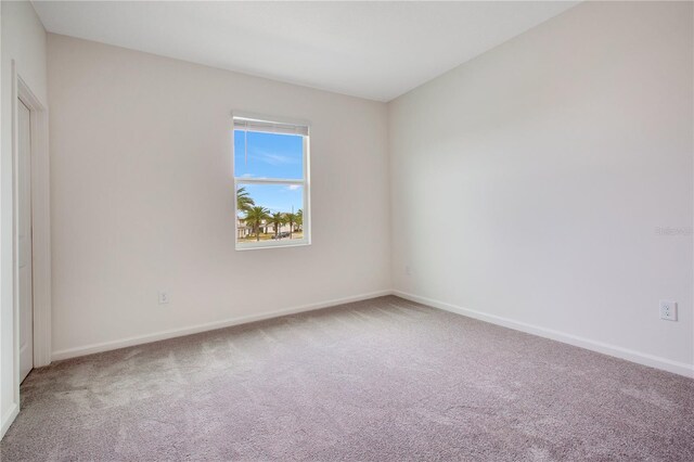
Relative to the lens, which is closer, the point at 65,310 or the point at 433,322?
the point at 65,310

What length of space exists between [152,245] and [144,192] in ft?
1.60

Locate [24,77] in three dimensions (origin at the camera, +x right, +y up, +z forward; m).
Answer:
(-2.10, 1.00, 2.14)

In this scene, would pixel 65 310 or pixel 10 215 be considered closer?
pixel 10 215

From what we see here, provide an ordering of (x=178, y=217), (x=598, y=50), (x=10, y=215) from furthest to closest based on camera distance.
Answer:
(x=178, y=217), (x=598, y=50), (x=10, y=215)

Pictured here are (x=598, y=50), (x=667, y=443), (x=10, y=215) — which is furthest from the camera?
(x=598, y=50)

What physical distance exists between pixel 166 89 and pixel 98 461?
292 cm

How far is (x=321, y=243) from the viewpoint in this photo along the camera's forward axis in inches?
158

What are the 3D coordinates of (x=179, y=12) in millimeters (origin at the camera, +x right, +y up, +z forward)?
(-1264, 1648, 2484)

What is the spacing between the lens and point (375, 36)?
287 cm

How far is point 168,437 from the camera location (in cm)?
165

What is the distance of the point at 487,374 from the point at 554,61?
2.55m

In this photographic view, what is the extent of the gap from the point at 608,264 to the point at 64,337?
432 centimetres

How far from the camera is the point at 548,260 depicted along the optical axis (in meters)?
2.84

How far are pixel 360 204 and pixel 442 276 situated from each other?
138 cm

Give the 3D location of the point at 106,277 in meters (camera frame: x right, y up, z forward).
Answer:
(-2.07, -0.40, 2.84)

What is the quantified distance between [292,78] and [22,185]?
255cm

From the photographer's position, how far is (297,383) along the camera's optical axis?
2191mm

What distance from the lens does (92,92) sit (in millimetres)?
2783

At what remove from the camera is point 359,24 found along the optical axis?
8.84 ft

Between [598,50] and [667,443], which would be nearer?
[667,443]

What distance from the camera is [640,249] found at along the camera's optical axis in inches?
91.4

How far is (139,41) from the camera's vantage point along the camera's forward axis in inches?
112
